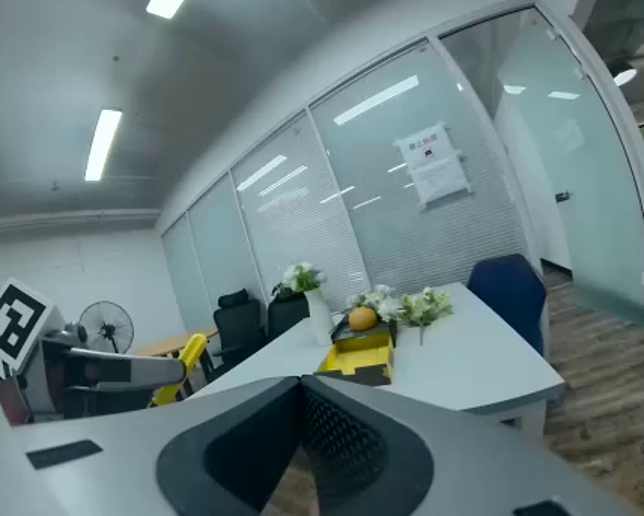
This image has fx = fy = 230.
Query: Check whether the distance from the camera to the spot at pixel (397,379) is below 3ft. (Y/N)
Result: Y.
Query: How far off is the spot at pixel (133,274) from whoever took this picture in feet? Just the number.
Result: 9.9
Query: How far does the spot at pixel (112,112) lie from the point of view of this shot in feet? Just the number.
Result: 4.3
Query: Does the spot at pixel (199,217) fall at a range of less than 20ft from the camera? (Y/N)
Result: Y.
